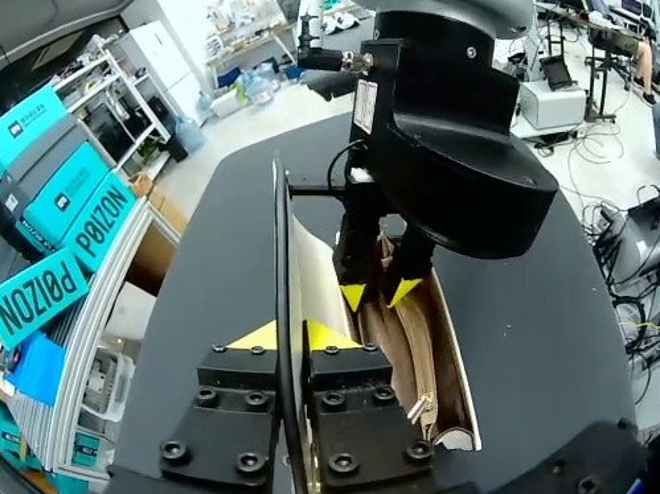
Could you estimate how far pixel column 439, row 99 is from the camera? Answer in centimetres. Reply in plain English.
The distance between the lens and pixel column 439, row 99 is 9.4 cm.
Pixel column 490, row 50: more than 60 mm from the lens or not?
yep
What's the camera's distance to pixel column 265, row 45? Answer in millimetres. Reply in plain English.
Measured from the camera, pixel column 265, row 45 is 3716 mm away.
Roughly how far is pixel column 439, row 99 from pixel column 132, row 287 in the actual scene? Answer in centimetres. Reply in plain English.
The straight-line distance between pixel column 439, row 99 and pixel column 132, row 287 is 129.1 cm.
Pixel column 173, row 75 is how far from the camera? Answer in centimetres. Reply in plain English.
The estimated depth of pixel column 173, row 75 from the camera is 325.3 cm.
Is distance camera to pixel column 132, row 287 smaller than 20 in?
nope
